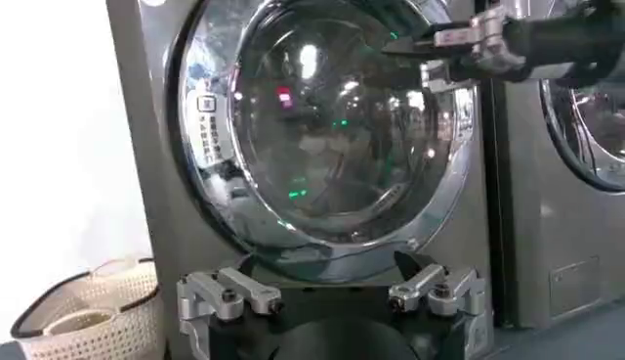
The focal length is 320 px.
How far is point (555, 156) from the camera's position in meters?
0.73

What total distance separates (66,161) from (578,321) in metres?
1.53

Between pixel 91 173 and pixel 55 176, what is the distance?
99 millimetres

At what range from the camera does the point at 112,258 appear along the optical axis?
111.1 centimetres

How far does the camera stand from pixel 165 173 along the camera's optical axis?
47.8cm

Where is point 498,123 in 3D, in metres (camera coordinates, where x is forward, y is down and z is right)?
(0.725, -0.137, 0.419)

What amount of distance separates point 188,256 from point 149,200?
0.10 metres

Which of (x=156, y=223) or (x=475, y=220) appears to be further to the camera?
(x=475, y=220)

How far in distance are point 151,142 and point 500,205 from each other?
0.75 meters

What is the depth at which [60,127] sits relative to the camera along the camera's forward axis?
3.298 ft

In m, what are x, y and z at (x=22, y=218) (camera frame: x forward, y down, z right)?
(1.005, 0.108, -0.913)

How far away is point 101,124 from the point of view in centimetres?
104.7

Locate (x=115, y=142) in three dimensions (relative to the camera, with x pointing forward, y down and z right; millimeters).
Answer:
(1069, -139, -660)

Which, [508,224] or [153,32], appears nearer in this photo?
[153,32]

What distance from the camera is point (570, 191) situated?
2.495ft

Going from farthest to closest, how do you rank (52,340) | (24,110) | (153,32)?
(24,110)
(52,340)
(153,32)

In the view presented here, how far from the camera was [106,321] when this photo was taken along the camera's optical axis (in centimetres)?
71.0

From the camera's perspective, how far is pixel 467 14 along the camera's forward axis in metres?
0.66

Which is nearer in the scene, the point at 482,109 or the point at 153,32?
the point at 153,32

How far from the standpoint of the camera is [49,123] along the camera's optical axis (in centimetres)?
99.3

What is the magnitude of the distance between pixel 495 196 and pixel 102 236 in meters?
1.21

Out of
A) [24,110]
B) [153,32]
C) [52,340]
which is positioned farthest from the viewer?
[24,110]

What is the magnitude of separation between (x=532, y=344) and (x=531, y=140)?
1.566ft
